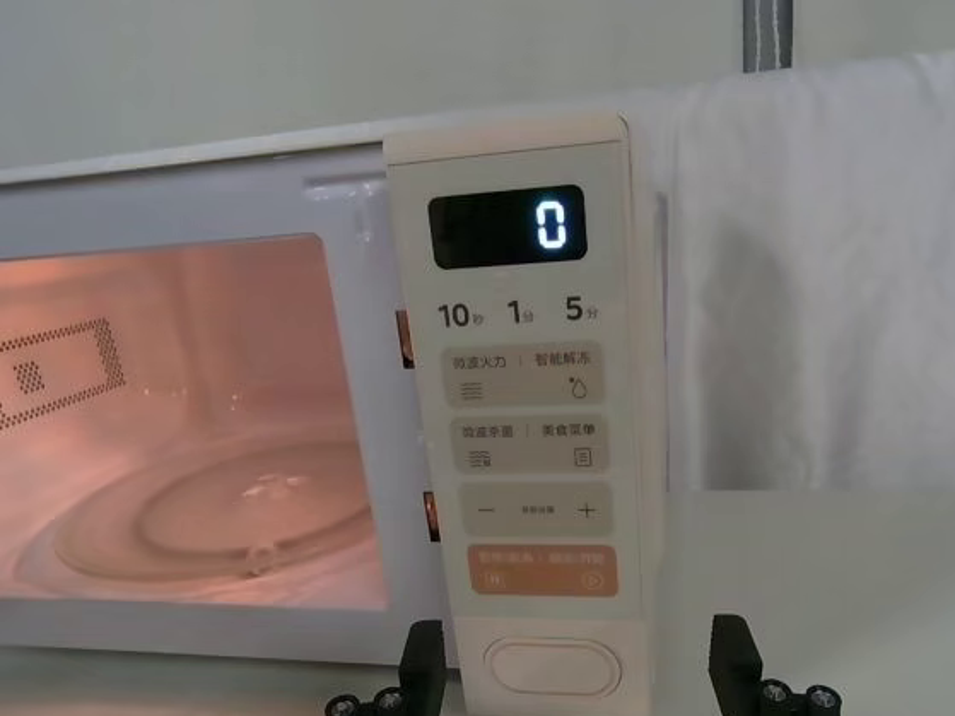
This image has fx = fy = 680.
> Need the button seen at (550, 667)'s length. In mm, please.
55 mm.
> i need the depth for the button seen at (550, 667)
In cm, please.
27.7 cm.
